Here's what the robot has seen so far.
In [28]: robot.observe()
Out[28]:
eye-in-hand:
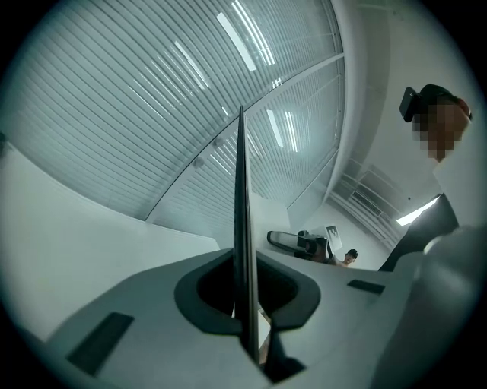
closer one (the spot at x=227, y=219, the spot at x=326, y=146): the spot at x=227, y=219
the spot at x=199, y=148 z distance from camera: 0.40 m
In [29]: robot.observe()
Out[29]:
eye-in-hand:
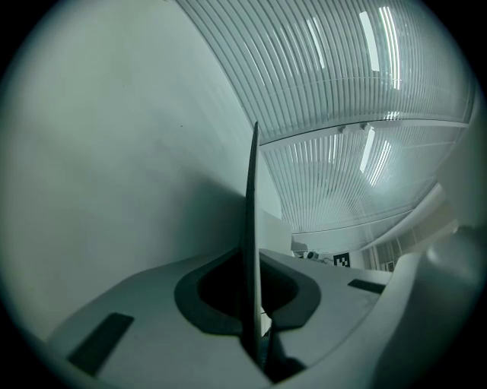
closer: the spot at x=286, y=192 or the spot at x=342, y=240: the spot at x=286, y=192
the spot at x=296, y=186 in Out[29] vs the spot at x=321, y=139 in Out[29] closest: the spot at x=321, y=139 in Out[29]
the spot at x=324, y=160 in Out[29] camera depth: 0.47 m
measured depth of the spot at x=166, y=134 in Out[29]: 0.10 m
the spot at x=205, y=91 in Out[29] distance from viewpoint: 0.16 m
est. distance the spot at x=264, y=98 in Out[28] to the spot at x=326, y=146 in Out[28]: 1.16 m
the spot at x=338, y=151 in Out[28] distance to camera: 1.42 m
